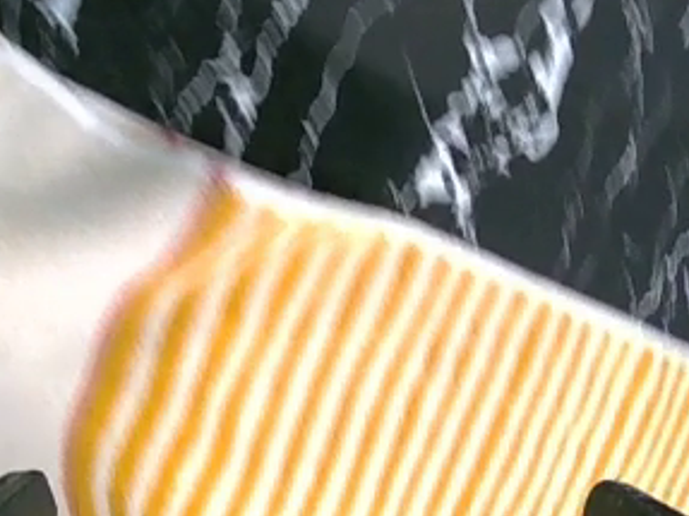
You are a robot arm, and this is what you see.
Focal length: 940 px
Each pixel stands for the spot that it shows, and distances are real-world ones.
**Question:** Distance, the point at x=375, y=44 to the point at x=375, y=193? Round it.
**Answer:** Close to 5 centimetres.

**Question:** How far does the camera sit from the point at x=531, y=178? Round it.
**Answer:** It's 39 centimetres away.

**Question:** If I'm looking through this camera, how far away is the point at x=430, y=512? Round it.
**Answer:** The camera is 39 centimetres from the point at x=430, y=512.

